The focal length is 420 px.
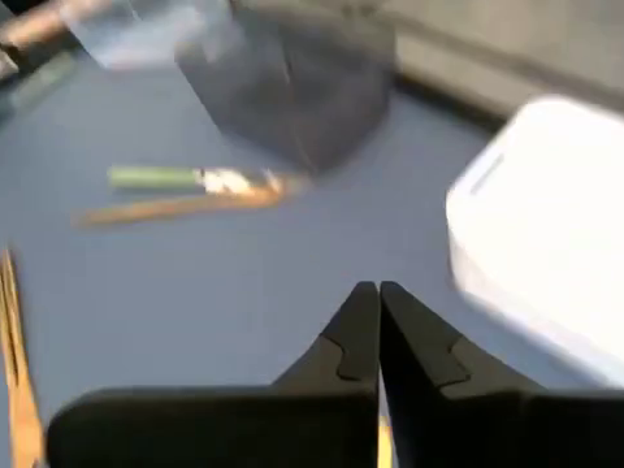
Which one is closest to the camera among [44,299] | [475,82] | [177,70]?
[44,299]

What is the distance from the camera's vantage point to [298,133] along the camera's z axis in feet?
1.258

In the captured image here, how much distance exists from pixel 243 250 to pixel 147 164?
0.565ft

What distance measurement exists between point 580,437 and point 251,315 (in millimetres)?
314

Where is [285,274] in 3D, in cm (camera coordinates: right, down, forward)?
(-2.1, 3.4, 35.2)

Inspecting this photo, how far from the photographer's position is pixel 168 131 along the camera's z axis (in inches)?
19.34

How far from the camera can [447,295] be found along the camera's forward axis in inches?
12.24

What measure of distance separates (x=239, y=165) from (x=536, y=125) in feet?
0.901

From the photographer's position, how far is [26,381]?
0.345m

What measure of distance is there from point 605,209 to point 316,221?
8.69 inches

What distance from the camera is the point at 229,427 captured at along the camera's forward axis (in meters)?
0.036

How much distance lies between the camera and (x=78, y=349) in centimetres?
35.3

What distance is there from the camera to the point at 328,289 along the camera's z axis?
1.104ft

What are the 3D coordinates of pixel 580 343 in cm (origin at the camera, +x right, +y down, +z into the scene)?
(16.7, 6.8, 25.1)

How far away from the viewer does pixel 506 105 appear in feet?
1.306

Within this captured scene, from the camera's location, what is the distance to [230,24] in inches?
18.09

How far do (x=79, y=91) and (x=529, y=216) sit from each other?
1.897ft

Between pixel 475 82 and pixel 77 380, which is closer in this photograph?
pixel 77 380

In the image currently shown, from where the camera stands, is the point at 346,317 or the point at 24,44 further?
the point at 24,44

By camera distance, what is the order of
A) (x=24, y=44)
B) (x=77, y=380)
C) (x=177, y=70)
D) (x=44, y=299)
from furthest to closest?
(x=24, y=44) → (x=177, y=70) → (x=44, y=299) → (x=77, y=380)

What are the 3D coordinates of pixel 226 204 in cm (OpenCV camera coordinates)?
(-8.1, -2.8, 41.0)

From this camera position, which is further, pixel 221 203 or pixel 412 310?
pixel 221 203

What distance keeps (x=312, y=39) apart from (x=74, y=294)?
1.194ft
